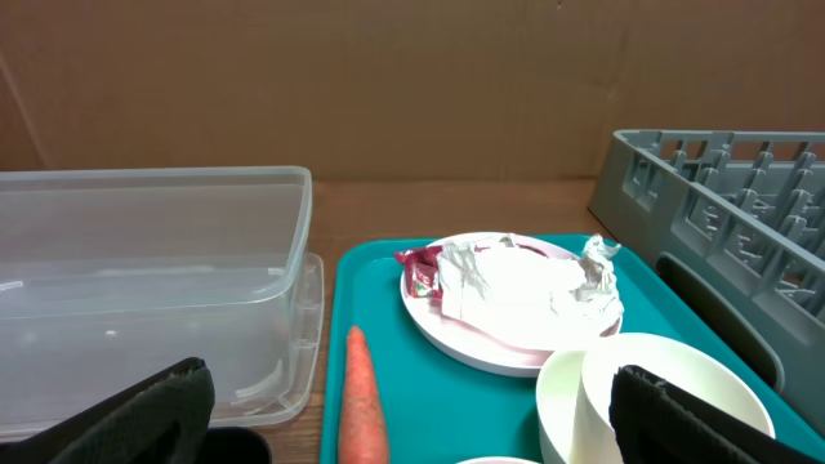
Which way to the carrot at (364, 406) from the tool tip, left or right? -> left
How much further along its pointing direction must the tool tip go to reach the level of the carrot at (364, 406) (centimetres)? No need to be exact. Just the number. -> 11
